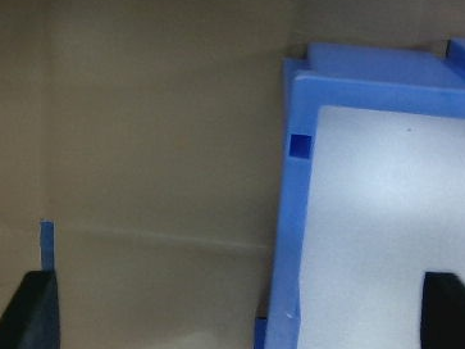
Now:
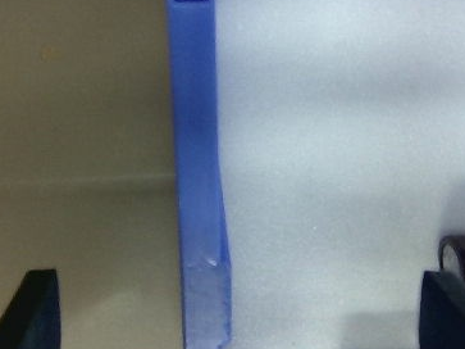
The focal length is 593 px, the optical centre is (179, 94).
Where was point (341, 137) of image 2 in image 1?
[391, 239]
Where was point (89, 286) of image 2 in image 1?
[178, 321]
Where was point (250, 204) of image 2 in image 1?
[313, 278]
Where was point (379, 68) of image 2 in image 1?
[426, 191]
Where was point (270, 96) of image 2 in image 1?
[339, 199]
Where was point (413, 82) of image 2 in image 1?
[452, 205]
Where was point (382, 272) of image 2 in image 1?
out of view
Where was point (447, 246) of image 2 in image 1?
out of view
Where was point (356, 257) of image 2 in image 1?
[393, 335]
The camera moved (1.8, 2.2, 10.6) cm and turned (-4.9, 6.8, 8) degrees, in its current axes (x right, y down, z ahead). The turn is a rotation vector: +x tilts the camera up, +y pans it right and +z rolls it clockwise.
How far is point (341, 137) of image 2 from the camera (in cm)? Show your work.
Match in image 1: (391, 239)
Lens distortion: small
Without the rotation = (391, 239) rotated by (4.9, -6.8, -8) degrees = (326, 158)
Parallax in y = 158 − 137 = 21 px
Pixels from centre = 158 − 94 = 64 px
Depth = (focal length × move down − pixels from centre × move ahead) / parallax = (593 × 2.2 − 64 × 10.6) / 21 = (1304.6 − 678.4) / 21 = 626.2 / 21 = 29.8 cm
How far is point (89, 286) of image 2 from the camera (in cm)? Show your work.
Match in image 1: (178, 321)
Lens distortion: small
Without the rotation = (178, 321) rotated by (4.9, -6.8, -8) degrees = (136, 268)
Parallax in x = 136 − 89 = 47 px
Pixels from centre = 136 − 179 = -43 px
Depth = (focal length × move right − pixels from centre × move ahead) / parallax = (593 × 1.8 − (-43) × 10.6) / 47 = (1067.4 − (-455.8)) / 47 = 1523.2 / 47 = 32.4 cm
